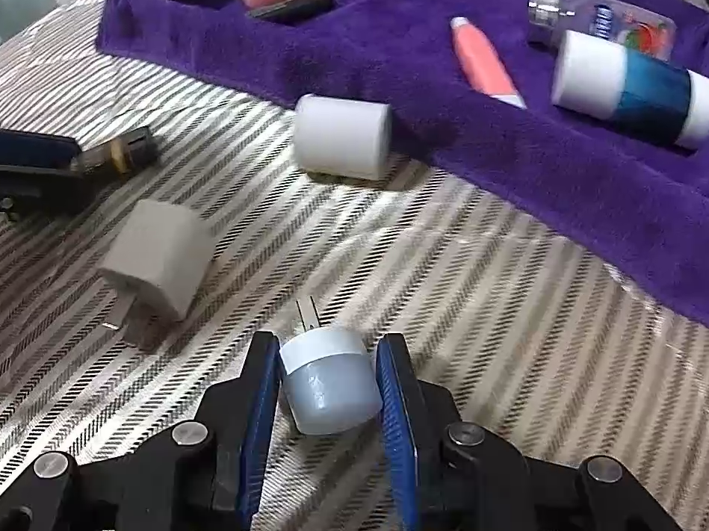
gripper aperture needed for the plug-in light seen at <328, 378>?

0.021 meters

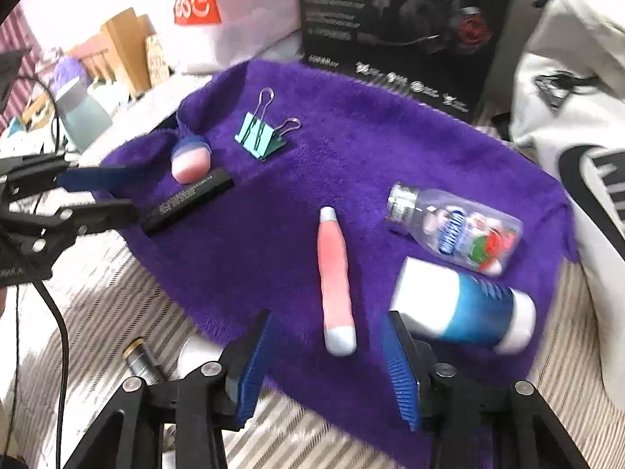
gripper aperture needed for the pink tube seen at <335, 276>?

0.016 meters

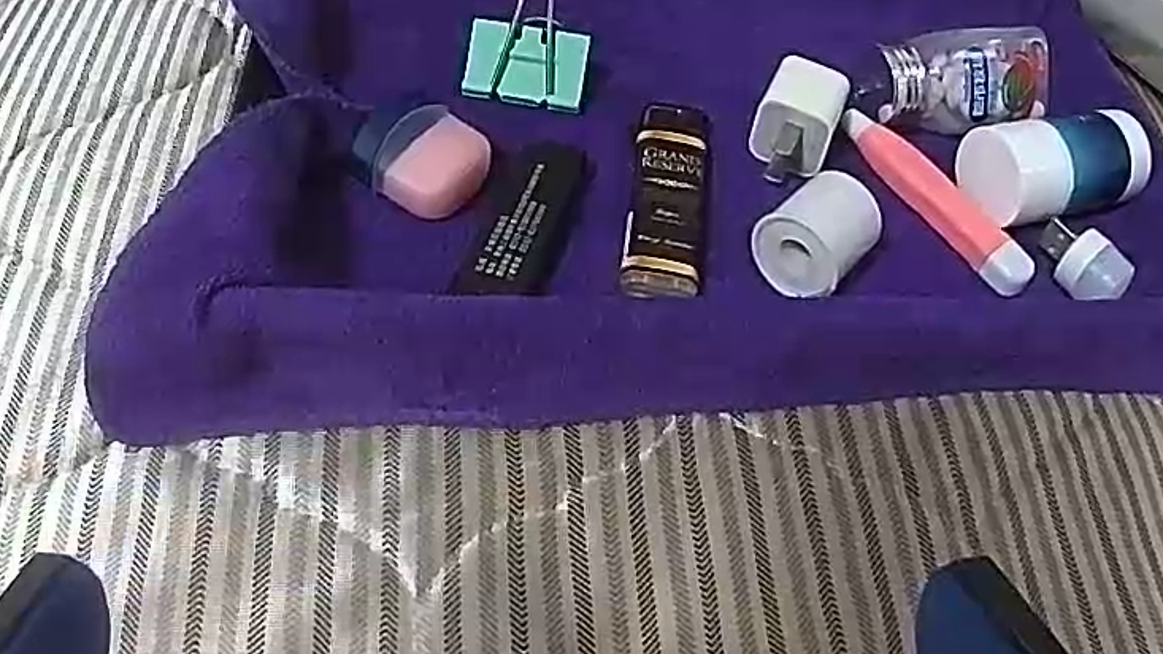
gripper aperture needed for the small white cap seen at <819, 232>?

0.028 meters

